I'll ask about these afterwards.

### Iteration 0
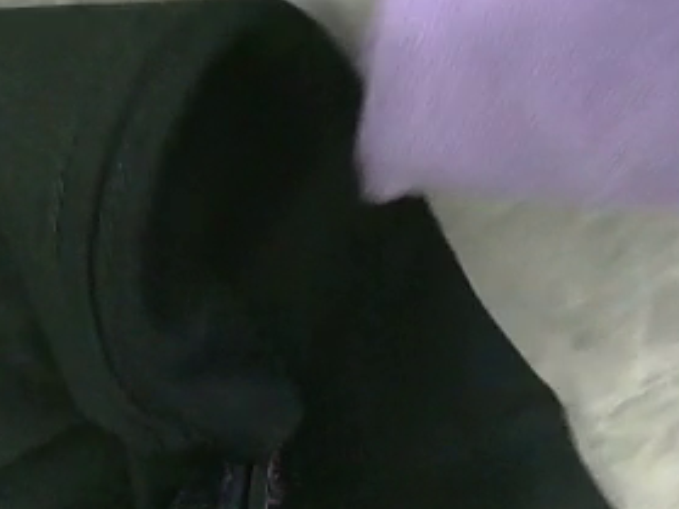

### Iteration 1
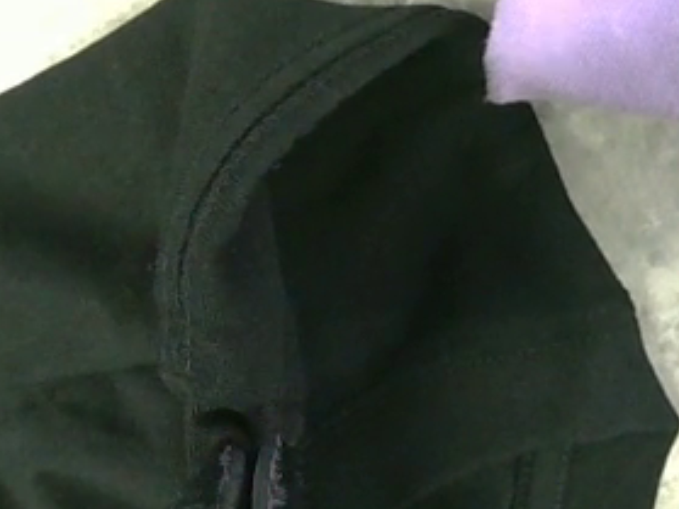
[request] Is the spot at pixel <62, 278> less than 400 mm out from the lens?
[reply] yes
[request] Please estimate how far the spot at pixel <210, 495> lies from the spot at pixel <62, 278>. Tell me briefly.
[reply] About 84 mm, straight-line.
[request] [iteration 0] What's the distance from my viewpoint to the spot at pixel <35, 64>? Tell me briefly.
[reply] Approximately 129 mm.
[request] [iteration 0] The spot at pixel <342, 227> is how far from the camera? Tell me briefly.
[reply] About 145 mm from the camera.
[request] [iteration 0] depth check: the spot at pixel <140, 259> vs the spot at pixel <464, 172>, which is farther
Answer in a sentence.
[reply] The spot at pixel <140, 259> is more distant.
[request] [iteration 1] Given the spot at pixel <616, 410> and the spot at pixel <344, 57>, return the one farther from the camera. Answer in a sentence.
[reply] The farther one is the spot at pixel <616, 410>.
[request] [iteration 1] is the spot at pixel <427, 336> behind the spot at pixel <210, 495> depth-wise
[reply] yes
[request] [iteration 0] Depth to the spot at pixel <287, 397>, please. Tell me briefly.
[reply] Close to 147 mm.
